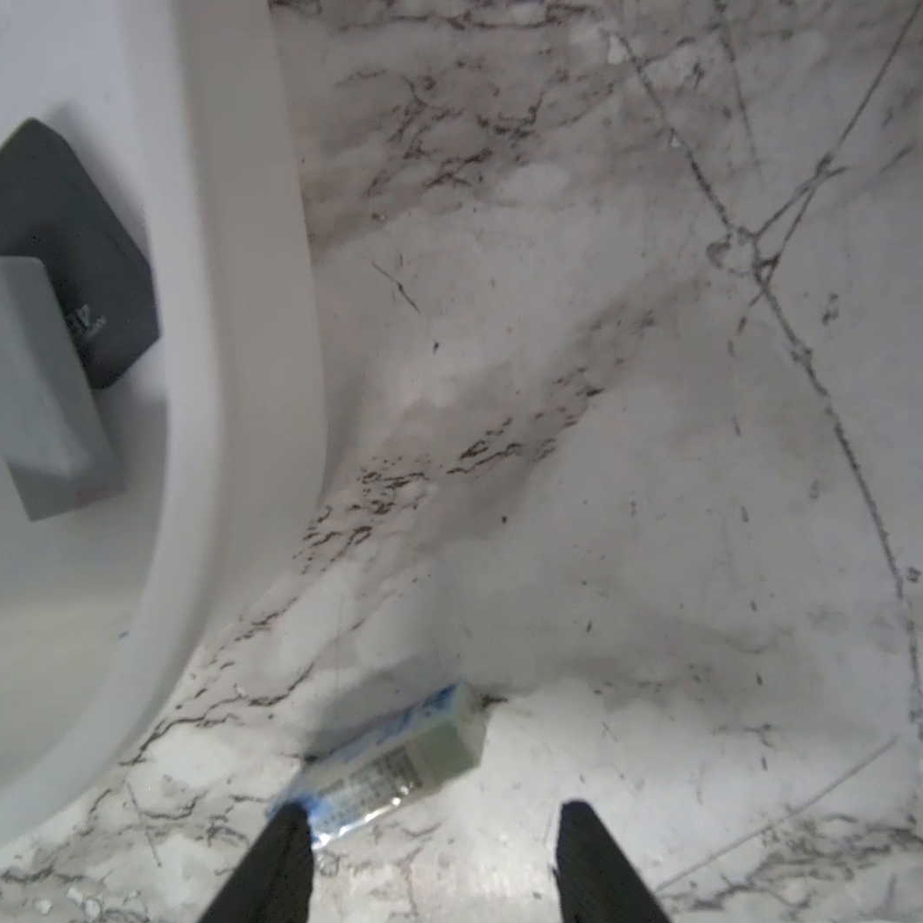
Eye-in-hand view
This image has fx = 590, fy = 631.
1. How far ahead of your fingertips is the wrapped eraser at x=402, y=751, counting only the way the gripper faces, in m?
Roughly 0.016 meters.
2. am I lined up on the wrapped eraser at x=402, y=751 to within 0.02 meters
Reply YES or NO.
YES.
